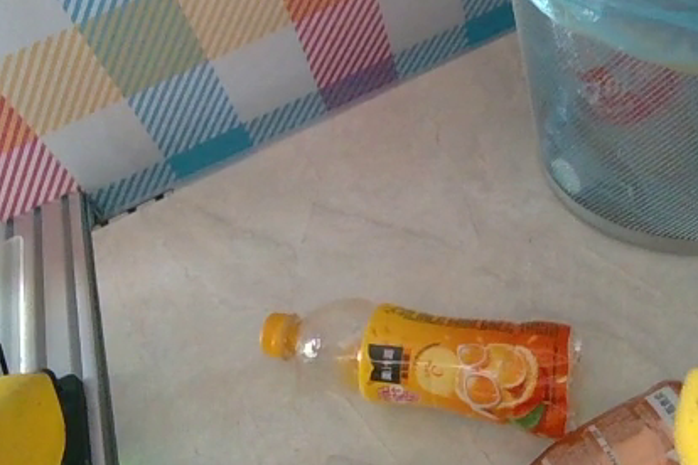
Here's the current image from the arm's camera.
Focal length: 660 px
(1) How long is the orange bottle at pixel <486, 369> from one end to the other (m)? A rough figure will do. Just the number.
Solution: 0.20
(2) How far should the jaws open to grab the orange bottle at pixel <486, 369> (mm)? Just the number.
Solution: 54
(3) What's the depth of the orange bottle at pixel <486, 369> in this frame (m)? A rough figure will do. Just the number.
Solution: 0.38
